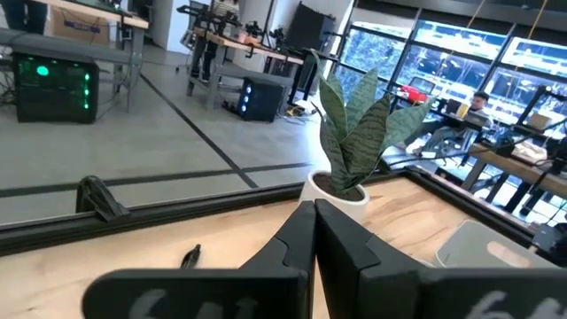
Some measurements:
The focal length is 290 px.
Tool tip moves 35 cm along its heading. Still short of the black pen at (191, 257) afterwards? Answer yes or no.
No
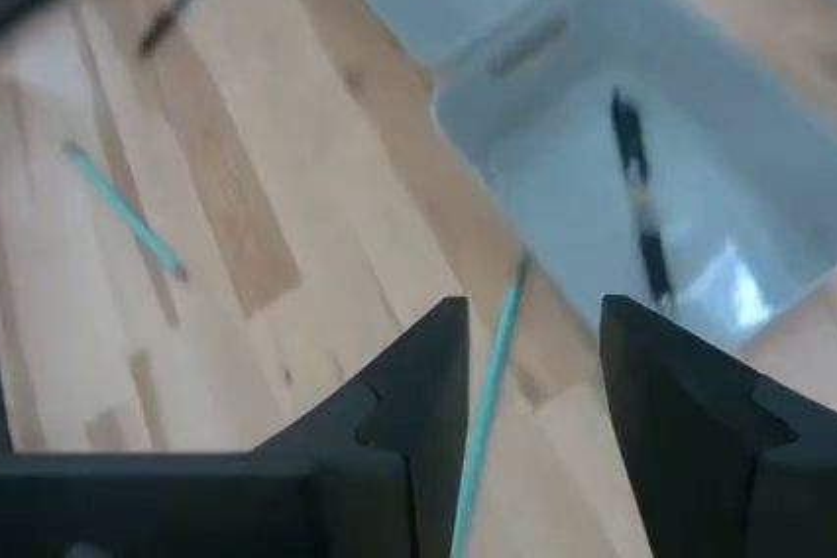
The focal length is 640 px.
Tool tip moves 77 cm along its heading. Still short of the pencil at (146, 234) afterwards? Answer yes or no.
No
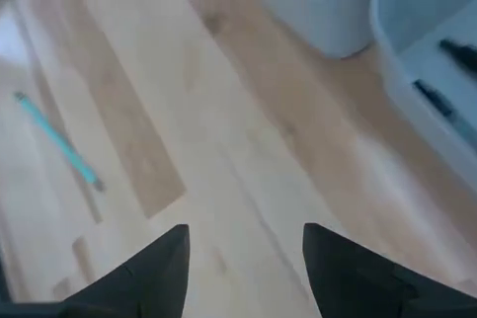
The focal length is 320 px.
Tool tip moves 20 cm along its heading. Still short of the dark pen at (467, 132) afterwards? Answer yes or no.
No
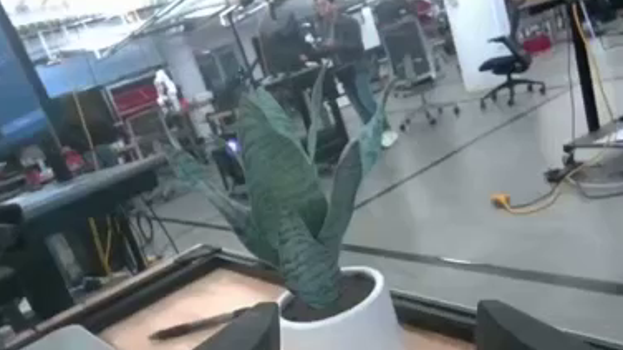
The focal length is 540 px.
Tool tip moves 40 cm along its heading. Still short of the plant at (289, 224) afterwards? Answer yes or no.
No
